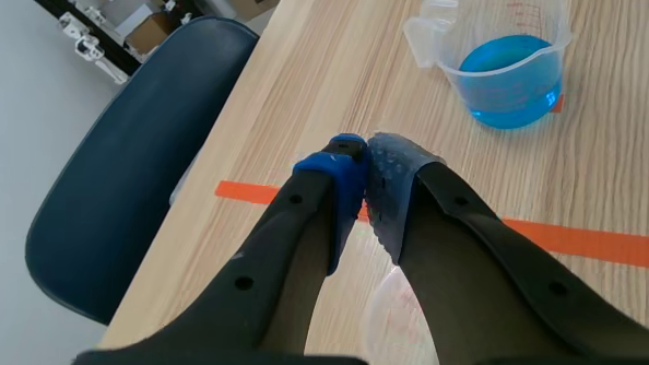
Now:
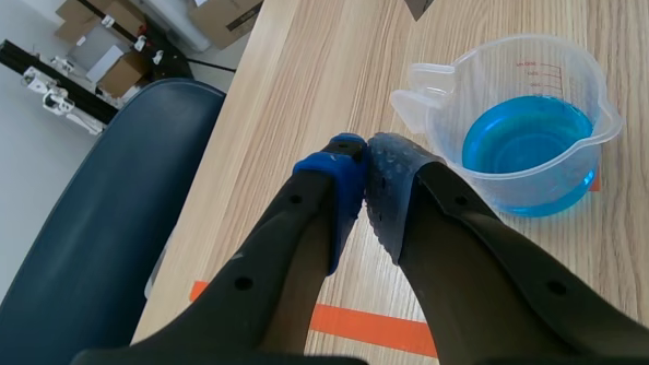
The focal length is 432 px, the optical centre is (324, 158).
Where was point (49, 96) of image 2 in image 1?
[82, 42]
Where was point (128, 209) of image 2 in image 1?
[166, 123]
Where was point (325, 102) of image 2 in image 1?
[348, 44]
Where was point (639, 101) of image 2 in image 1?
[603, 48]
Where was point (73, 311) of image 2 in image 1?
[113, 200]
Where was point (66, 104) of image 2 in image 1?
[96, 51]
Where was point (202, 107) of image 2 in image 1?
[239, 44]
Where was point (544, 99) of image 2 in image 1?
[527, 38]
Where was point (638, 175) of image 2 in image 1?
[592, 101]
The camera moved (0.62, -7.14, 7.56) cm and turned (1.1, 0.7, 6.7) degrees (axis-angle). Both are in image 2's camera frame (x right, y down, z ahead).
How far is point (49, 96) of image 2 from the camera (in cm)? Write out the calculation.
Same point in image 1: (82, 42)
Lens distortion: small
Without the rotation = (82, 42) rotated by (-1.1, -0.7, -6.7) degrees = (65, 79)
Shift in y = 79 - 96 = -17 px
Pixels from centre = 79 - 158 = -79 px
Depth = (focal length × move down - pixels from centre × move ahead) / shift = (432 × (-7.14) - (-79) × 7.56) / (-17) = (-3084.48 - (-597.24)) / (-17) = -2487.24 / (-17) = 146.3 cm
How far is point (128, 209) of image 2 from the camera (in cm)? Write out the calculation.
Same point in image 1: (166, 123)
Lens distortion: small
Without the rotation = (166, 123) rotated by (-1.1, -0.7, -6.7) degrees = (158, 150)
Shift in y = 150 - 209 = -59 px
Pixels from centre = 150 - 158 = -8 px
Depth = (focal length × move down - pixels from centre × move ahead) / shift = (432 × (-7.14) - (-8) × 7.56) / (-59) = (-3084.48 - (-60.48)) / (-59) = -3024 / (-59) = 51.3 cm
